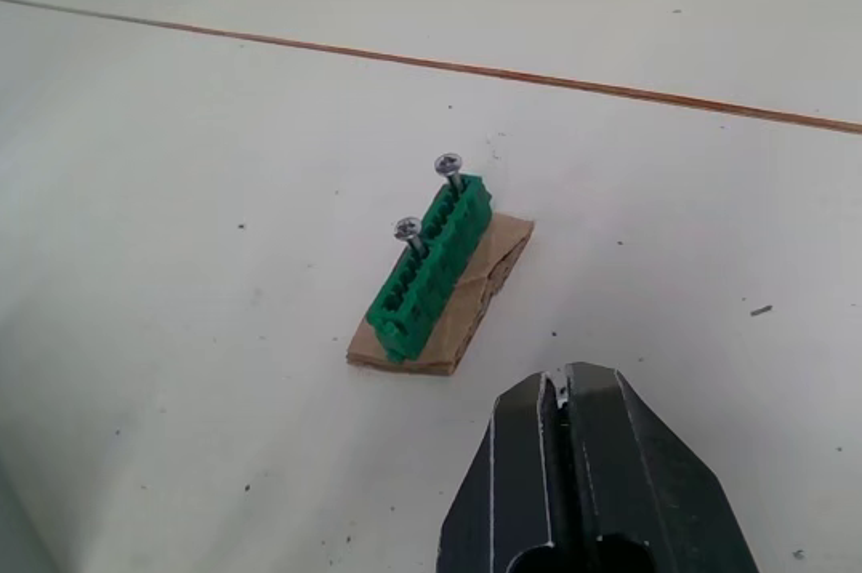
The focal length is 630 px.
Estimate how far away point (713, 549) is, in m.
0.062
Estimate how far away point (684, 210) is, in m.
0.150
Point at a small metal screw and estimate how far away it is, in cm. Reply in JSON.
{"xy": [447, 165], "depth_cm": 14.6}
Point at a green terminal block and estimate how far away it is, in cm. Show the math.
Pixel: (412, 298)
Edges: (405, 252), (457, 281)
Size in the image = √((457 - 405)² + (281 - 252)²) = 60 px
Physical size ≈ 1.3 cm
Depth = focal length · physical size / size in the image = 630 · 1.3 / 60 = 13.7 cm
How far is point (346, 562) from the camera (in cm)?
11.5
